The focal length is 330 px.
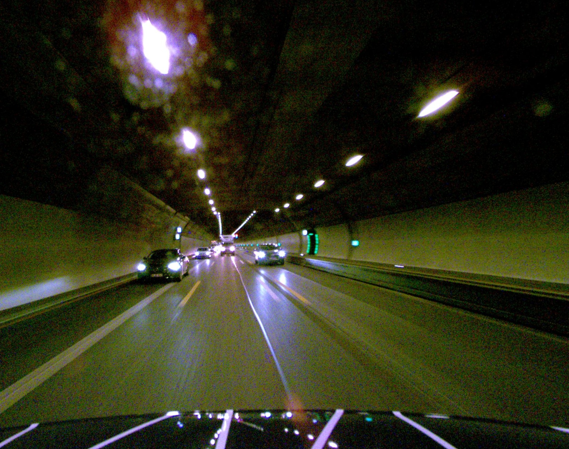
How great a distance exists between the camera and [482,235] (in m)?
14.1

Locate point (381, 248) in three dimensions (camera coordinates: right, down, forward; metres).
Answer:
(5.92, 1.63, 22.09)

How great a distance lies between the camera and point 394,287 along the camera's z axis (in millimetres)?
10206

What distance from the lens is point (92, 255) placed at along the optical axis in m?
12.9

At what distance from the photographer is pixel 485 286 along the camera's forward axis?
1221 centimetres

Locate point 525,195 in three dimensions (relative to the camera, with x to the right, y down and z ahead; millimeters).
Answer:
(7497, -873, 12022)

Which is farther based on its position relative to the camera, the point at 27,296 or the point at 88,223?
the point at 88,223

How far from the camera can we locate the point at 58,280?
383 inches

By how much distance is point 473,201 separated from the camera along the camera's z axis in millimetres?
14175

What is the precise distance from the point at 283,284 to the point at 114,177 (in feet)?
27.9

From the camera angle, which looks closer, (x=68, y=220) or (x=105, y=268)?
(x=68, y=220)

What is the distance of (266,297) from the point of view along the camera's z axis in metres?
10.1

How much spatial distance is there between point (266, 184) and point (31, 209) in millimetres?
12878

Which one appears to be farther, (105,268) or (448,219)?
(448,219)

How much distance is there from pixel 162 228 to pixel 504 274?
23.3m

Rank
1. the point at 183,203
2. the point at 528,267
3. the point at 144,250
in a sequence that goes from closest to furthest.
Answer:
the point at 528,267
the point at 144,250
the point at 183,203

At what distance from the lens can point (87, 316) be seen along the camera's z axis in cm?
737

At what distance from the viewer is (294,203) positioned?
27863mm

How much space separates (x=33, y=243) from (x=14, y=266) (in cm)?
115

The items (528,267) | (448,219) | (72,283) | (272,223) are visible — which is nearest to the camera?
(72,283)

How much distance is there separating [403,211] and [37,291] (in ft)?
57.0

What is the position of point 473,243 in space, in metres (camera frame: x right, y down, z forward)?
(7.34, 0.85, 14.52)

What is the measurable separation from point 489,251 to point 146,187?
15.9 metres
